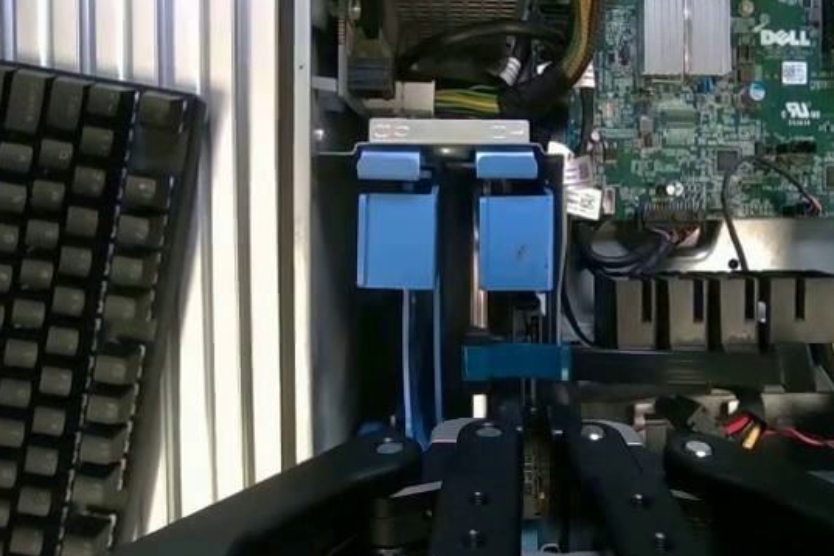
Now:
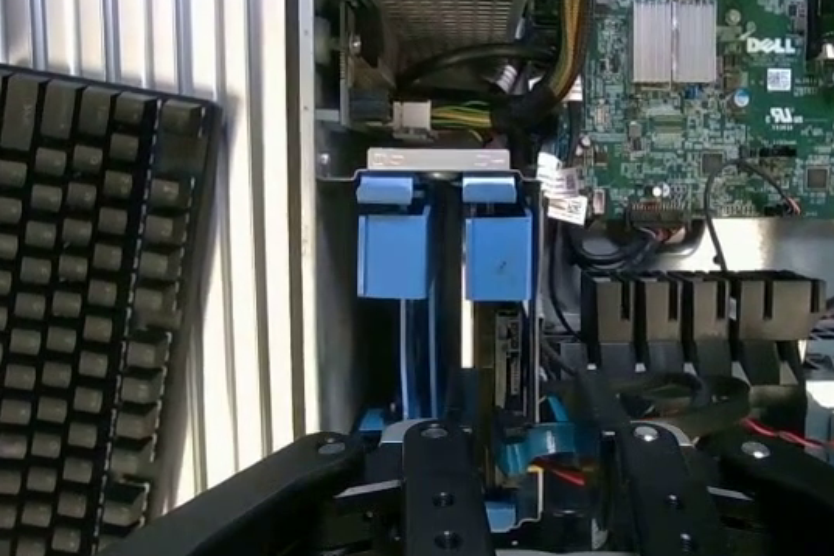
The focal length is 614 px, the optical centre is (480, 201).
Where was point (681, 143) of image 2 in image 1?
[694, 139]
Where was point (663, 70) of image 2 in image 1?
[675, 62]
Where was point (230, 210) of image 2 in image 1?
[212, 213]
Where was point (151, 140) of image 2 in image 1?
[127, 135]
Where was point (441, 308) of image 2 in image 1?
[444, 310]
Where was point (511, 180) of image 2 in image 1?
[531, 154]
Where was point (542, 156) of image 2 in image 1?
[553, 145]
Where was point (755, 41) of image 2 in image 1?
[769, 33]
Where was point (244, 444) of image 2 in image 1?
[223, 471]
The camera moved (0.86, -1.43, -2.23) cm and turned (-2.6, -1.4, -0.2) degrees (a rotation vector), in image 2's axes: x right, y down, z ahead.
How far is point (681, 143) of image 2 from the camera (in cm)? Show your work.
Match in image 1: (694, 139)
Lens distortion: small
With the camera's turn undone = (694, 139) rotated by (2.6, 1.4, 0.2) degrees = (713, 111)
Disparity in x = 713 − 681 = 32 px
Pixels from centre = 713 − 480 = 233 px
Depth = (focal length × move right − pixels from centre × move ahead) / disparity = (614 × 0.86 − 233 × (-2.23)) / 32 = (528.04 − (-519.59)) / 32 = 1047.63 / 32 = 32.7 cm
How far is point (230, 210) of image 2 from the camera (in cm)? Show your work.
Match in image 1: (212, 213)
Lens distortion: small
With the camera's turn undone = (212, 213) rotated by (2.6, 1.4, 0.2) degrees = (230, 184)
Disparity in y = 184 − 210 = -26 px
Pixels from centre = 184 − 201 = -17 px
Depth = (focal length × move down − pixels from centre × move ahead) / disparity = (614 × (-1.43) − (-17) × (-2.23)) / (-26) = (-878.02 − 37.91) / (-26) = -915.93 / (-26) = 35.2 cm
